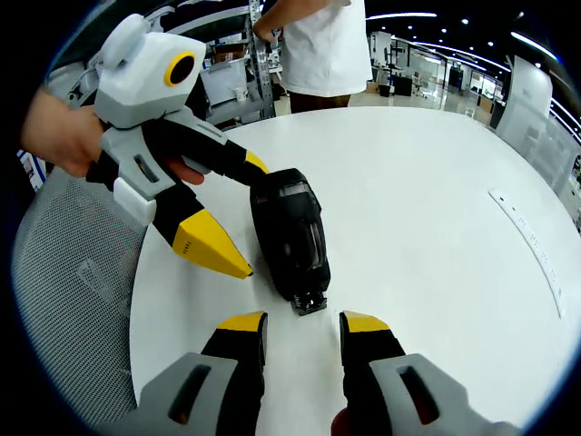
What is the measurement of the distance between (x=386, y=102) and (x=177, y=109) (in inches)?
169.86

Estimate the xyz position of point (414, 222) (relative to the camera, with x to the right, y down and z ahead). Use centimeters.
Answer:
(13.8, 0.0, 20.0)

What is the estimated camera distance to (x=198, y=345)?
0.134 meters

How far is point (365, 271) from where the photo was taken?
0.171 metres

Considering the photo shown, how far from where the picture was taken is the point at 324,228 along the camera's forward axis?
0.685ft

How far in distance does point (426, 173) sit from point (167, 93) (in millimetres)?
347

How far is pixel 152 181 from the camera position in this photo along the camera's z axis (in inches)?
3.45

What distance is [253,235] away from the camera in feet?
0.697

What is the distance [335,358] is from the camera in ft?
0.404

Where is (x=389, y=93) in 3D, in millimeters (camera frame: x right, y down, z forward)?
(2230, -3159, 3522)

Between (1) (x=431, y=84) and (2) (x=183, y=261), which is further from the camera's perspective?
(1) (x=431, y=84)

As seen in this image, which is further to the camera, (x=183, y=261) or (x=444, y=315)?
(x=183, y=261)

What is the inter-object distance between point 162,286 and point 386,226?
268 millimetres

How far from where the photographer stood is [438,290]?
5.65 inches

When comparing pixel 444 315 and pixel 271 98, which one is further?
pixel 271 98

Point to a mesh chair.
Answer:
(73, 273)

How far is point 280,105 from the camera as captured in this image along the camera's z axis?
3.136 meters

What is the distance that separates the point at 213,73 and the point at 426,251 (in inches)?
49.09

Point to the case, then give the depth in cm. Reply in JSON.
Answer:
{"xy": [290, 228], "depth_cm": 12.5}
